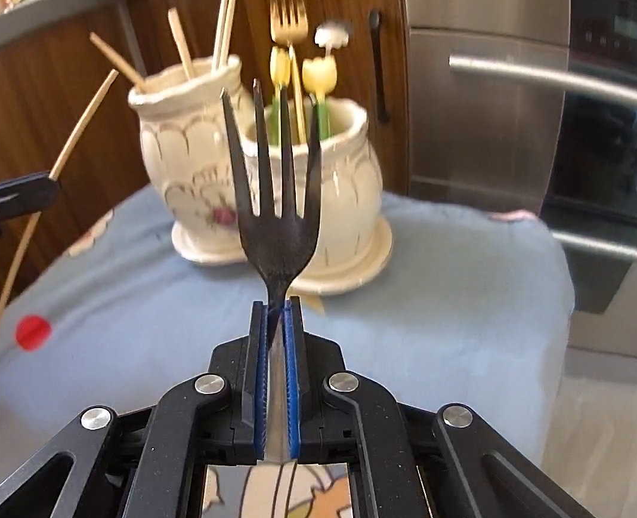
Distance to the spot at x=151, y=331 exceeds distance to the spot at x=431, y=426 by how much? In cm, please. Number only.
17.9
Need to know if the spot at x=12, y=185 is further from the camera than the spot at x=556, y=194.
Nope.
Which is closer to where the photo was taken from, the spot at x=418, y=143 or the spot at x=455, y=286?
spot at x=455, y=286
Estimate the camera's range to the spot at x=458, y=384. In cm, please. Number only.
20.3
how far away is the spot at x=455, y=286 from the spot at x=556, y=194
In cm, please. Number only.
31.1
